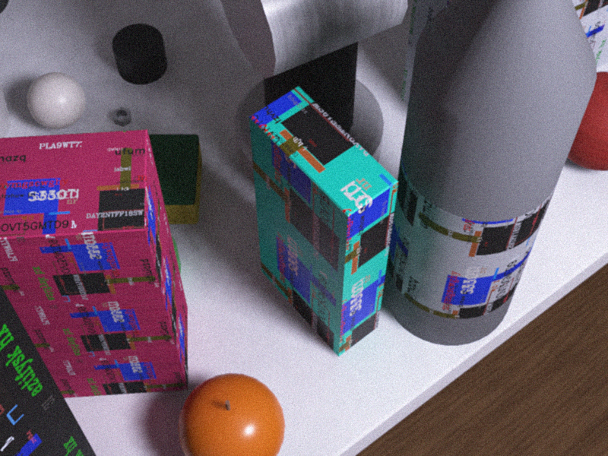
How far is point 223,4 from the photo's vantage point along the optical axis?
61.4 cm

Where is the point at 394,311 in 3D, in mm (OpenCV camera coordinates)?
(61, 56, 648)

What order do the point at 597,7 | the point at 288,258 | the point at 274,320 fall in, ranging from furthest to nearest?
the point at 597,7, the point at 274,320, the point at 288,258

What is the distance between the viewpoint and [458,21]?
0.442 meters

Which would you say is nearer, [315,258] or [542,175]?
[542,175]

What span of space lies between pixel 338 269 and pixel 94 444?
19.9cm

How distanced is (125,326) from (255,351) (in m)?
0.123

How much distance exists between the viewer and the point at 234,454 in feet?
1.814

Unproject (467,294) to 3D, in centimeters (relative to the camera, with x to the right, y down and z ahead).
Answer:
(9.9, 4.0, 58.2)

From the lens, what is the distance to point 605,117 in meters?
0.668

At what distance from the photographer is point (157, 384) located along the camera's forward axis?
0.615 metres

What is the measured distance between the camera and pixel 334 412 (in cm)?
61.9

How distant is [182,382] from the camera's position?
61.6cm

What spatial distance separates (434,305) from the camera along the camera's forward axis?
0.601 metres

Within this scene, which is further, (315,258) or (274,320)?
(274,320)

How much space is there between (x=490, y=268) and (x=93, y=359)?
0.241 metres

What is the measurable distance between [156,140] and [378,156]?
0.532 feet
